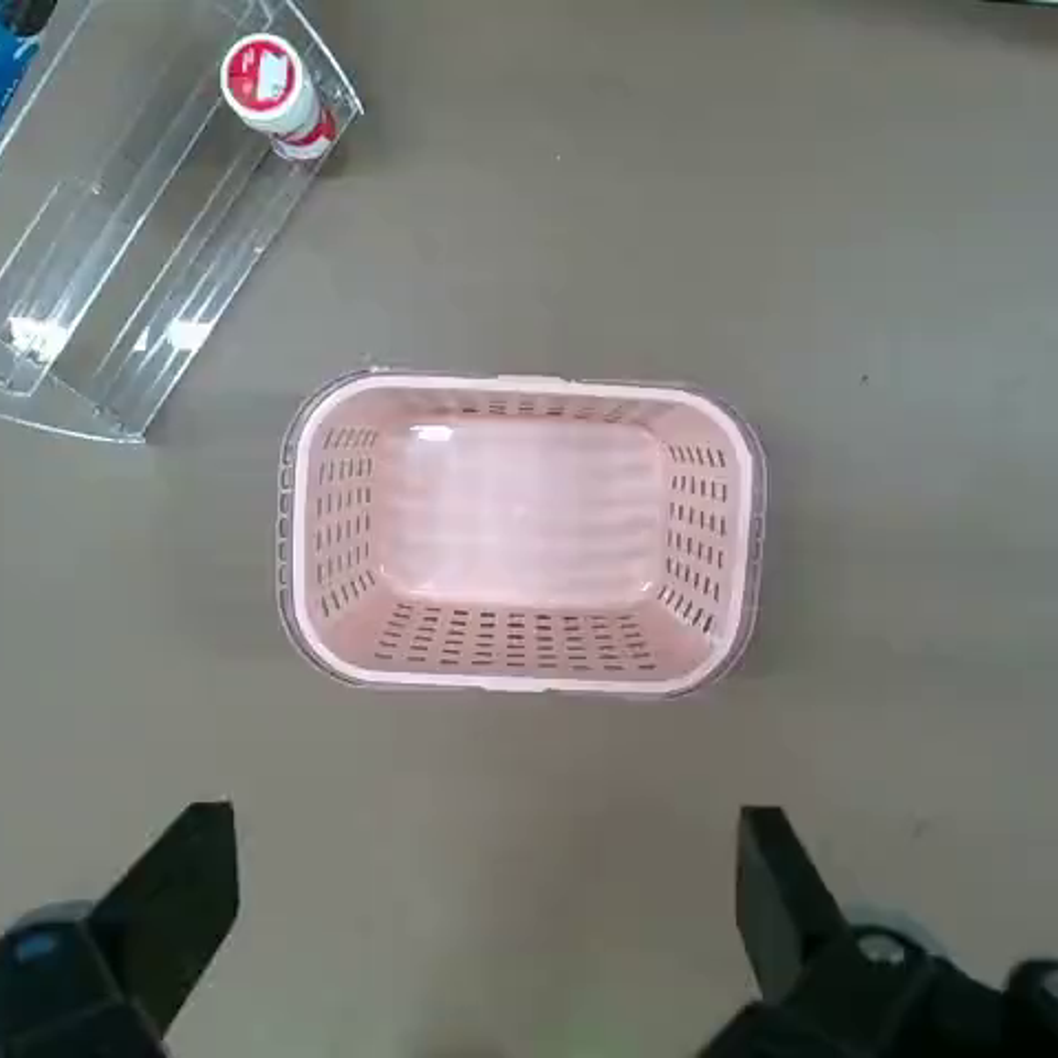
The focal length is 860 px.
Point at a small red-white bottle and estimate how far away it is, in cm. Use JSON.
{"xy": [265, 82], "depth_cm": 54.9}
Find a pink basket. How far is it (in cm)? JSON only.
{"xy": [497, 534], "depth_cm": 70.1}
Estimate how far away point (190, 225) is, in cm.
66.4
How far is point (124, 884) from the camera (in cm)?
11.4
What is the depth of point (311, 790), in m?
0.730
